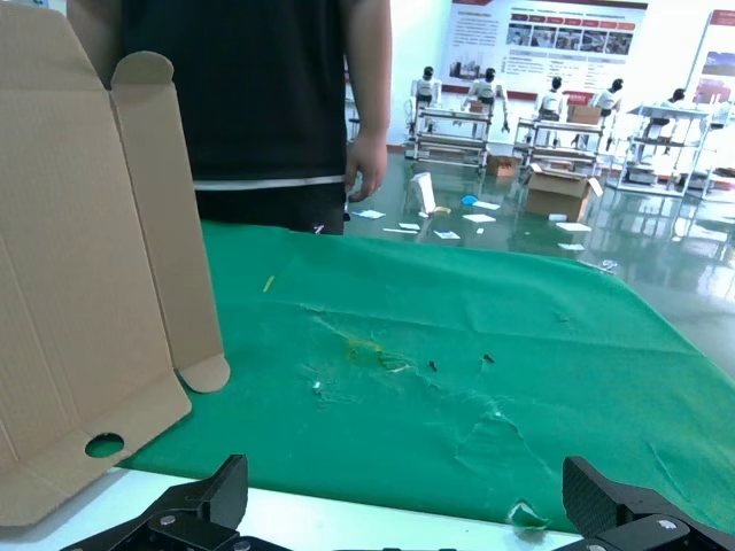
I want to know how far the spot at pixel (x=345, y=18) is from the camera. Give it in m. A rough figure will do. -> 0.76 m
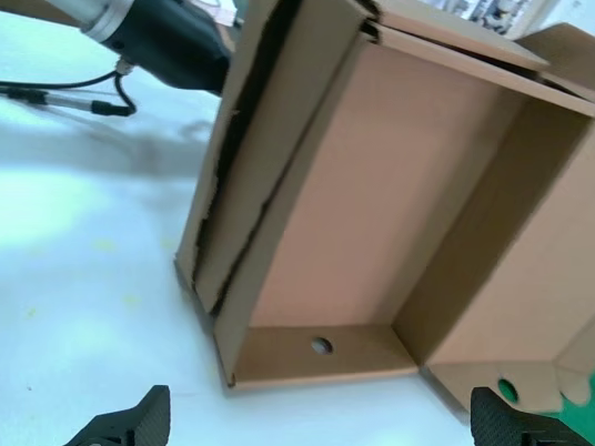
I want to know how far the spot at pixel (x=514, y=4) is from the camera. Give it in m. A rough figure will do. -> 6.22 m
